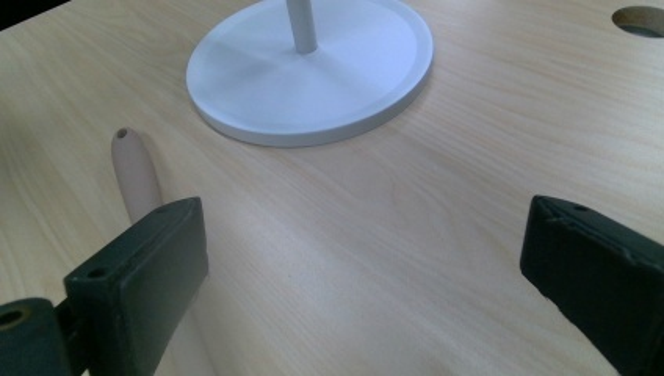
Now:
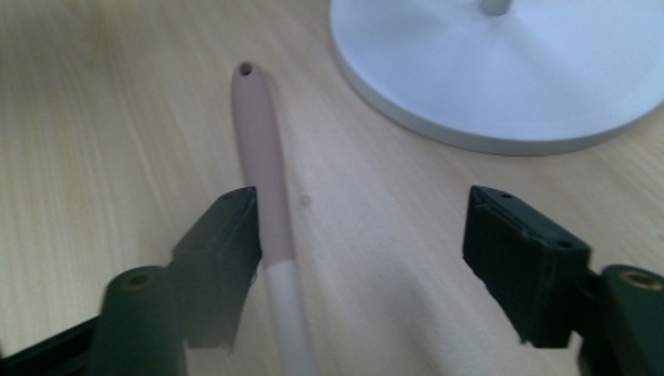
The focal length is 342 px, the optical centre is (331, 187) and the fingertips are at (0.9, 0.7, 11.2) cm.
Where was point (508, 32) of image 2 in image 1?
[318, 61]
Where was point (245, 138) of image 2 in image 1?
[125, 183]
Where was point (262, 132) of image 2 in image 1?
[139, 175]
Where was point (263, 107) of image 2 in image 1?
[139, 156]
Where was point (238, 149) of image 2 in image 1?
[122, 193]
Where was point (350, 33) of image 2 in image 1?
[205, 90]
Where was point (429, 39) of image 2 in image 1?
[263, 79]
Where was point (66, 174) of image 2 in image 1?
out of view
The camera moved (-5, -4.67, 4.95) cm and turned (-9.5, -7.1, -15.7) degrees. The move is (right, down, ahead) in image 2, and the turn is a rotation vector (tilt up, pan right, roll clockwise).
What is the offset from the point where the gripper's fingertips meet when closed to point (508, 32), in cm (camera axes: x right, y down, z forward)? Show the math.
Match in image 1: (318, 61)
Lens distortion: small
With the camera's turn undone = (318, 61) rotated by (9.5, 7.1, 15.7) degrees = (407, -2)
Parallax in x = 407 - 508 = -101 px
Pixels from centre = 407 - 331 = 76 px
Depth = (focal length × move right - pixels from centre × move ahead) / parallax = (342 × (-5) - 76 × 4.95) / (-101) = (-1710 - 376.2) / (-101) = -2086.2 / (-101) = 20.7 cm
Right of the camera = (x - centre x) × depth / focal length = (508 - 331) × 20.7 / 342 = 10.7 cm
Down from the camera = (y - centre y) × depth / focal length = (32 - 187) × 20.7 / 342 = -9.4 cm
From the fingertips = (right, down, depth) - fingertips = (10.7, -9.4, 20.7) - (0.9, 0.7, 11.2) = (9.8, -10.1, 9.5) cm
Is that point where the fingertips would close? no
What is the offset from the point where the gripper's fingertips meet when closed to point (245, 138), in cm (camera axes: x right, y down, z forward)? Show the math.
Match in image 1: (125, 183)
Lens distortion: small
With the camera's turn undone = (125, 183) rotated by (9.5, 7.1, 15.7) degrees = (190, 80)
Parallax in y = 80 - 138 = -58 px
Pixels from centre = 80 - 187 = -107 px
Depth = (focal length × move down - pixels from centre × move ahead) / parallax = (342 × (-4.67) - (-107) × 4.95) / (-58) = (-1597.14 - (-529.65)) / (-58) = -1067.49 / (-58) = 18.4 cm
Right of the camera = (x - centre x) × depth / focal length = (245 - 331) × 18.4 / 342 = -4.6 cm
Down from the camera = (y - centre y) × depth / focal length = (138 - 187) × 18.4 / 342 = -2.6 cm
From the fingertips = (right, down, depth) - fingertips = (-4.6, -2.6, 18.4) - (0.9, 0.7, 11.2) = (-5.5, -3.3, 7.2) cm
Is that point where the fingertips would close? no
